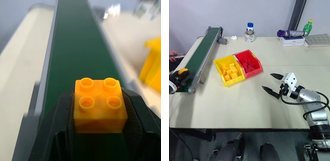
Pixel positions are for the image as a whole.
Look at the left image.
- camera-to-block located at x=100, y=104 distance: 8.3 cm
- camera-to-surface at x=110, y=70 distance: 15.2 cm
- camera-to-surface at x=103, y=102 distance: 8.4 cm
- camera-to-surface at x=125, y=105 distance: 8.2 cm
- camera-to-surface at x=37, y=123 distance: 9.3 cm
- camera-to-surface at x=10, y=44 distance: 33.3 cm
